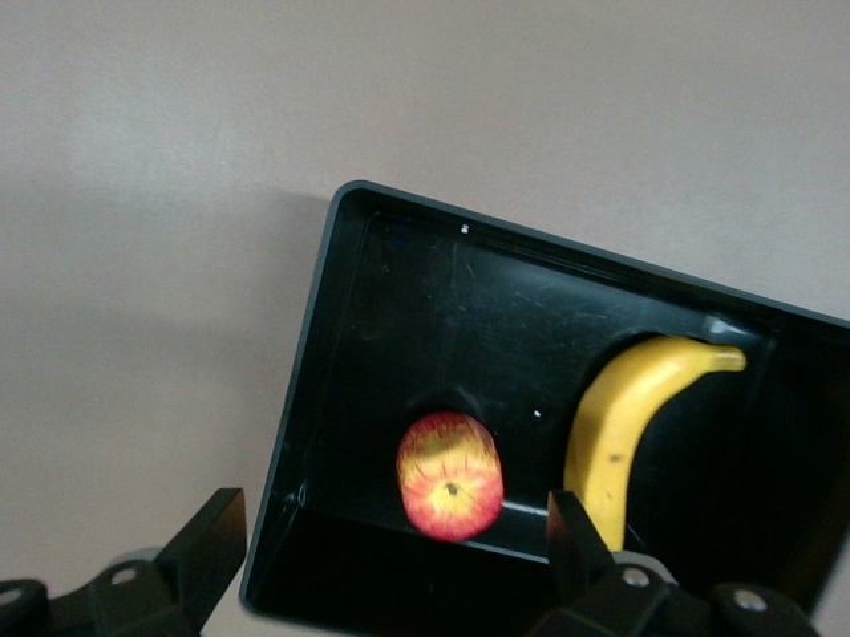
Query: Which side edge of the image does the apple fail to be nearer to than the banana, left or right?
Result: right
Query: As the camera sees it, are both 'the gripper isn't right of the banana' and 'the banana isn't left of the gripper' true?
Result: yes
